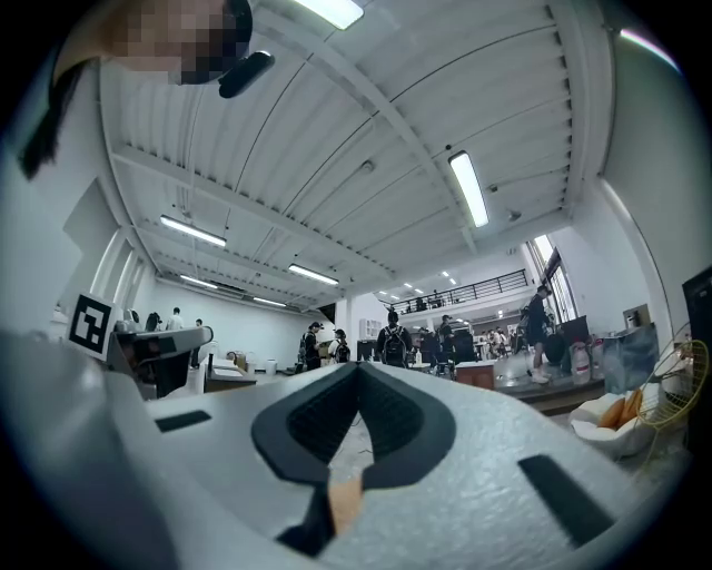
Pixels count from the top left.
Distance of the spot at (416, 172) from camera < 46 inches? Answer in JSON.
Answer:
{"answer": false}
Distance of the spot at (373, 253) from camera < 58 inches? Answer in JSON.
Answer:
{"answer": false}
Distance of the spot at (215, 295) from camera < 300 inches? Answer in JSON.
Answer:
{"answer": true}
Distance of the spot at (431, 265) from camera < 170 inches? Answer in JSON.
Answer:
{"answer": true}
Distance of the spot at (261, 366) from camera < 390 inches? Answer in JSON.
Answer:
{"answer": true}
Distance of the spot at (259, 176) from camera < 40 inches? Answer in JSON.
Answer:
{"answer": false}
